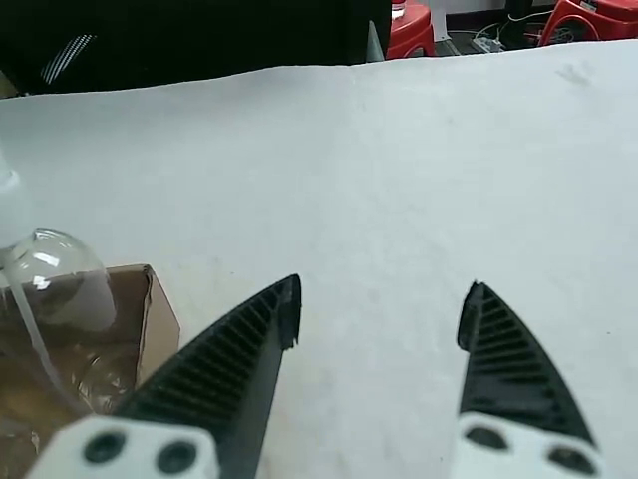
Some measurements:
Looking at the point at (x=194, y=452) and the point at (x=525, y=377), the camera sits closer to the point at (x=194, y=452).
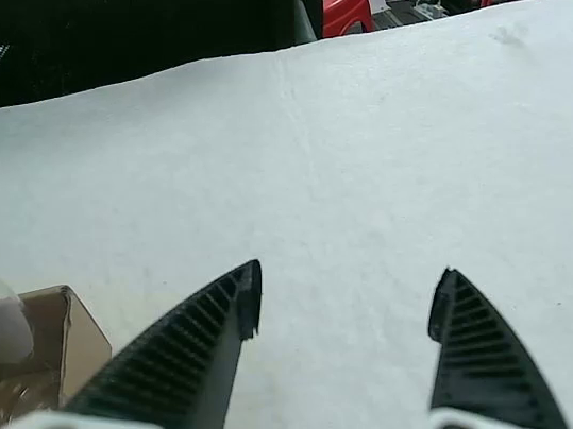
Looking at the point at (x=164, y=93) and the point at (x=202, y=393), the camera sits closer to the point at (x=202, y=393).
